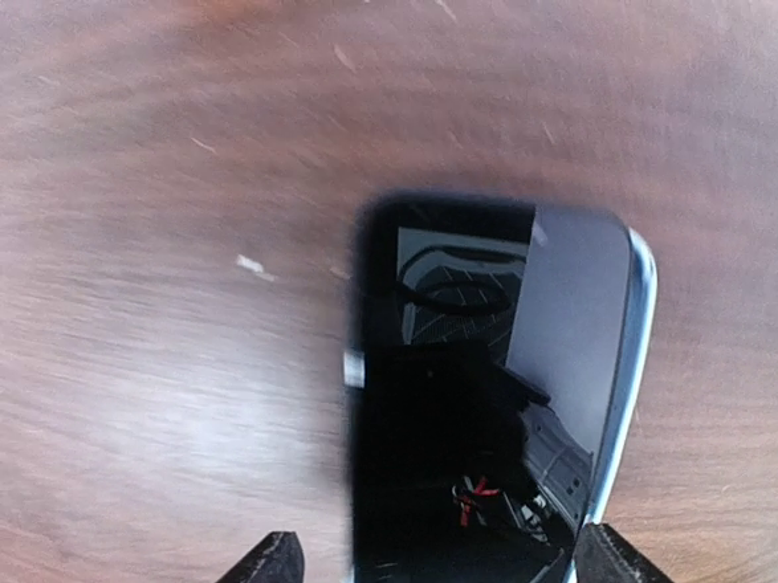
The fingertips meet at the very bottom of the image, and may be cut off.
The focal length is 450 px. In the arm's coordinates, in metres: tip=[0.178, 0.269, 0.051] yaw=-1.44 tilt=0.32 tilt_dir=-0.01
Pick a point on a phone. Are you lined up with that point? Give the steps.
Phone: at (491, 411)
Where the gripper would land: (431, 482)
Error right in the picture ≈ 0.018 m
Error up in the picture ≈ 0.023 m
Picture right, in the arm's axes = (cos(yaw), sin(yaw)) = (cos(-1.44), sin(-1.44)) = (0.130, -0.991)
Picture up, in the arm's axes = (-sin(yaw), cos(yaw)) = (0.991, 0.130)
Move = error right · picture right + error up · picture up = 0.018 · (0.130, -0.991) + 0.023 · (0.991, 0.130) = (0.025, -0.015) m
Goal = tip + move = (0.178, 0.269) + (0.025, -0.015) = (0.203, 0.254) m
Distance to move = √(0.025² + (-0.015)²) = 0.029 m
Lined up (within 0.02 m)? 0.029 ≥ 0.02, so no
